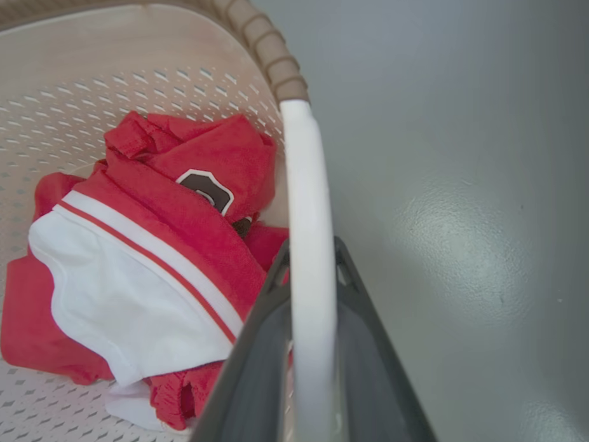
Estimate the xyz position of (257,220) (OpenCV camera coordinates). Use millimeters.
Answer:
(-23, 0, 202)

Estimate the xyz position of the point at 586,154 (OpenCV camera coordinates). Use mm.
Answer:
(180, -41, 183)

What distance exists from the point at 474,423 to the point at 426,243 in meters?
0.12

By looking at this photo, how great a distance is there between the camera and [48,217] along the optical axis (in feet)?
0.61

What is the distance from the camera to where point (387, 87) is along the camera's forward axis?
0.21 metres

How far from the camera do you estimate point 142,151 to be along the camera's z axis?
0.19 meters

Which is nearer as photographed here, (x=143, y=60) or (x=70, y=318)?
(x=143, y=60)

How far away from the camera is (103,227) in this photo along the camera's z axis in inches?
6.93

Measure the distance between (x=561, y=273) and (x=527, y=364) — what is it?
0.200ft

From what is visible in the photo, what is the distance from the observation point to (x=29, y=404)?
0.19 meters

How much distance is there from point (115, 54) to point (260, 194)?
0.10 m

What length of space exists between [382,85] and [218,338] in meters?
0.19

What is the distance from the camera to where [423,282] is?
0.20 meters

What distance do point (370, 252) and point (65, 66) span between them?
20.0 centimetres

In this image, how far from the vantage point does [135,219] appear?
0.577ft

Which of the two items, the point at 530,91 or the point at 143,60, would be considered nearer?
the point at 143,60

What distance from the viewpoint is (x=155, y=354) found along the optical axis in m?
0.17

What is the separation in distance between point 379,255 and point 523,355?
4.26 inches

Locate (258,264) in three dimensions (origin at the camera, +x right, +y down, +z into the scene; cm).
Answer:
(-2.1, 2.6, 18.3)

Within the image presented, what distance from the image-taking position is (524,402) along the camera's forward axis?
189 mm

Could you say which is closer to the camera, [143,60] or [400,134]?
[143,60]
